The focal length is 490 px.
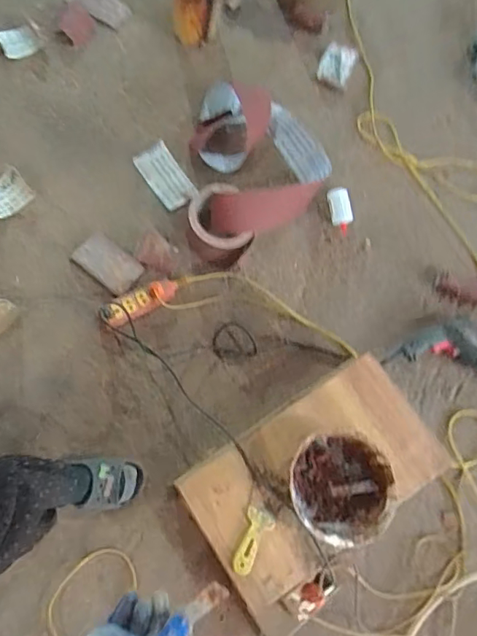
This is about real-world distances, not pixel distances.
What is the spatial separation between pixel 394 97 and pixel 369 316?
0.737m

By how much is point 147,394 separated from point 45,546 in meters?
0.407

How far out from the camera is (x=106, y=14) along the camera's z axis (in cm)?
146.5

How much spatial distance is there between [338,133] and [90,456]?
3.681 ft

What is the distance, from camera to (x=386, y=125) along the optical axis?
1492 mm

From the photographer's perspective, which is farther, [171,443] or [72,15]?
[72,15]

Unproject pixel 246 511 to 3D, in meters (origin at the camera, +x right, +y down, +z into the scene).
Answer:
(0.000, 0.387, 1.058)

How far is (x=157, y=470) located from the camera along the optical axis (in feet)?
3.833

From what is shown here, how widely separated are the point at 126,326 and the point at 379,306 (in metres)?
0.671

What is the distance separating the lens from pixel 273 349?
50.59 inches

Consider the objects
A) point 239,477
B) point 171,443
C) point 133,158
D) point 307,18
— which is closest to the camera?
point 239,477

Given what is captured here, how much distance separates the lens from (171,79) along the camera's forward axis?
1432 mm

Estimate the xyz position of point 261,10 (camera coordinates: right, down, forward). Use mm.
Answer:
(64, -1042, 1608)

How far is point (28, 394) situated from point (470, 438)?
1071 millimetres

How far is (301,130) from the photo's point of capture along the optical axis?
137.2 cm

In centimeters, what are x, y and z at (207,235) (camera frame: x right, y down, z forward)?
(-9.2, -21.6, 124.5)

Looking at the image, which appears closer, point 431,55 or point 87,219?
point 87,219

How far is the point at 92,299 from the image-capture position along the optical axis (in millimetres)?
1236

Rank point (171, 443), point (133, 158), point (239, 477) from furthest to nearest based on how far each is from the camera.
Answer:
point (133, 158) > point (171, 443) > point (239, 477)

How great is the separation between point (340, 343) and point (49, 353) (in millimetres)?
748

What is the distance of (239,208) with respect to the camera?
4.031 ft

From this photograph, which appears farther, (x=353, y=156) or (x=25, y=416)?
(x=353, y=156)

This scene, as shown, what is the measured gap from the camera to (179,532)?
1.141m
